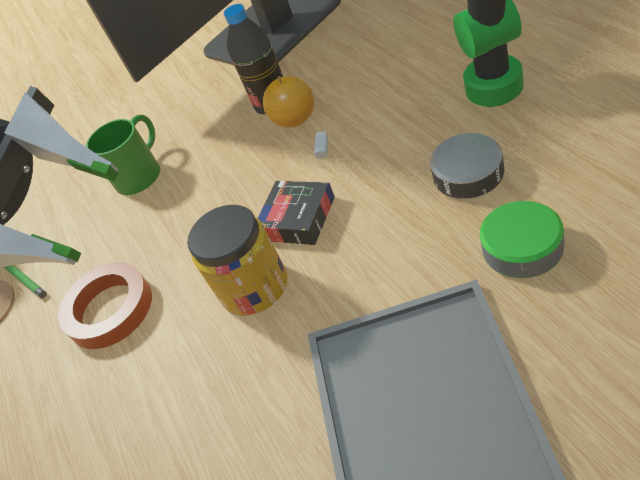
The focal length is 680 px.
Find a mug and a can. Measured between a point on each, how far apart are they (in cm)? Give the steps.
Mug: at (128, 155), depth: about 95.3 cm
Can: at (522, 239), depth: about 70.2 cm
Offset across the image: about 49.1 cm
Depth offset = 95.3 - 70.2 = 25.1 cm
Straight-line distance = sqrt(offset across the image^2 + depth offset^2) = sqrt(49.1^2 + 25.1^2) = 55.1 cm
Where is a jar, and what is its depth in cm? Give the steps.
Pixel: (237, 259)
Opposite edges: (207, 212), (269, 306)
Size in pixels = sqrt((269 - 207)^2 + (306 - 212)^2) = 113 px
Actual size: about 12.7 cm
Distance = focal length * actual size / size in pixels = 680 * 12.7 / 113 = 76.4 cm
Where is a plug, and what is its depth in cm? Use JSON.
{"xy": [321, 145], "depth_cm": 92.8}
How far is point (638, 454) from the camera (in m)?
0.569
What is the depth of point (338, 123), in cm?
96.8
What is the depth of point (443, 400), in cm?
64.7
